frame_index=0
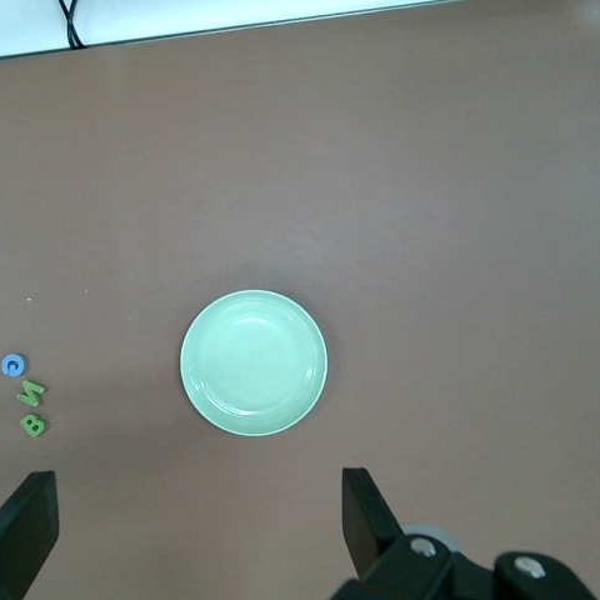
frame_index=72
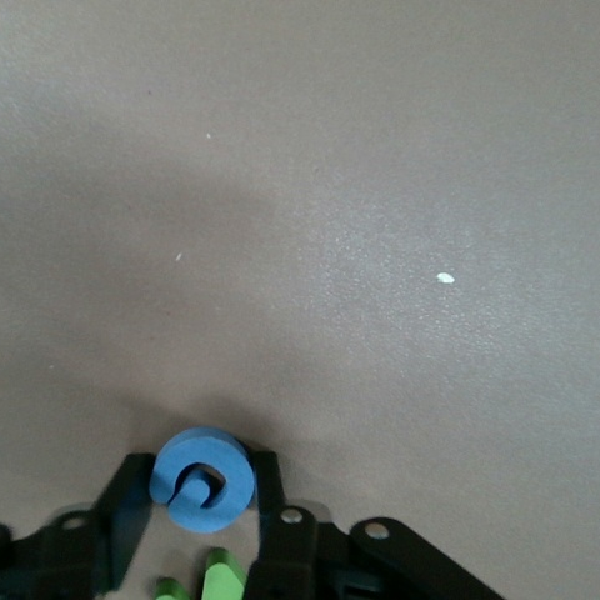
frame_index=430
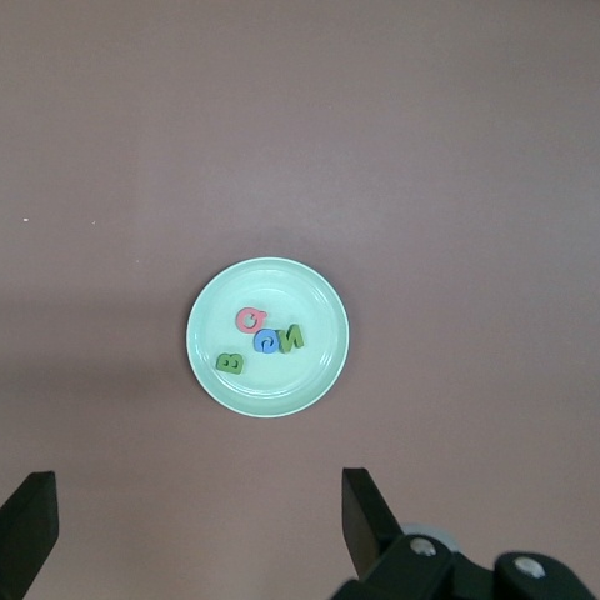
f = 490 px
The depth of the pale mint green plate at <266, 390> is 0.615 metres.
